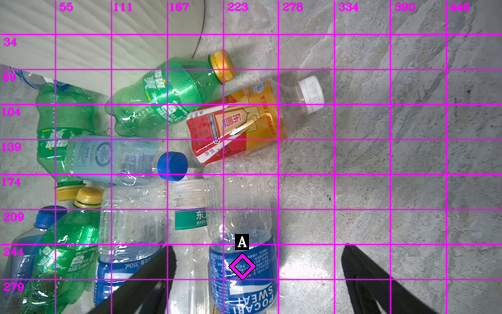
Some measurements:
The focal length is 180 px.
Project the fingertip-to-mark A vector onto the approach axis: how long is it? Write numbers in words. Three centimetres.
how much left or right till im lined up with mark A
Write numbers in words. Left: one centimetre.
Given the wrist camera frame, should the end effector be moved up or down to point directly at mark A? Down.
